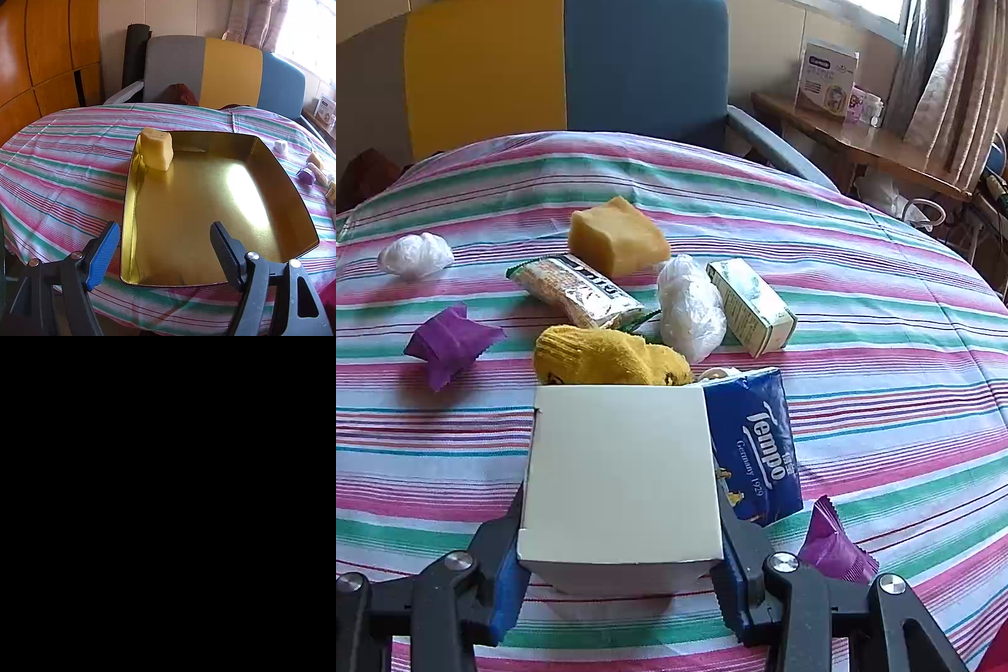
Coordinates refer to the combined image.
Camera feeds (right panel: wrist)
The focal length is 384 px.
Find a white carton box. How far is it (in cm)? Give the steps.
Location: (618, 481)
Edge pixels: (524, 491), (716, 489)
Size in the image = sqrt((716 - 524)^2 + (491 - 489)^2) = 192 px
Physical size: about 4.8 cm
Distance = focal length * physical size / size in the image = 384 * 4.8 / 192 = 9.6 cm
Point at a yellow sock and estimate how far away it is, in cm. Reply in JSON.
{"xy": [609, 354], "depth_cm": 17.5}
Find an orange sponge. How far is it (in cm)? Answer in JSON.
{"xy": [618, 236], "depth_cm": 27.9}
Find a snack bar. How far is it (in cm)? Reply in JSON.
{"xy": [575, 289], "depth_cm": 24.7}
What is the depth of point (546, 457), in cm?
9.6
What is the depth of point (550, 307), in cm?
27.6
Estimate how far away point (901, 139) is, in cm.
83.6
